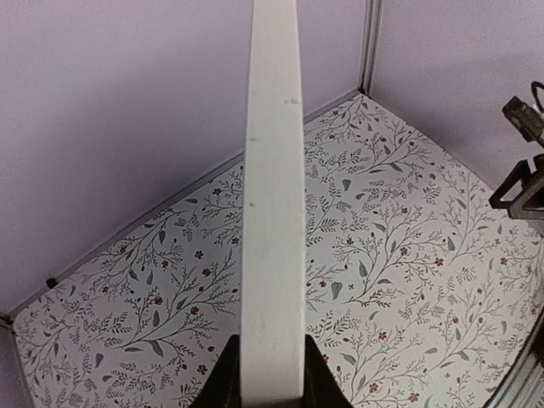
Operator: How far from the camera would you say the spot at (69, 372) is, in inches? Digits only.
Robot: 15.8
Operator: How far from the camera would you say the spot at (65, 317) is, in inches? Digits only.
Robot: 18.4
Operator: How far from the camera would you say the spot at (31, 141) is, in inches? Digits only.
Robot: 13.4
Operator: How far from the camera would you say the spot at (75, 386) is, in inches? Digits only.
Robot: 15.3
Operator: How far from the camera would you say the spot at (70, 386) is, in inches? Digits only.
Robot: 15.2
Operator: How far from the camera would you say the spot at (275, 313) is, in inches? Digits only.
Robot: 2.6
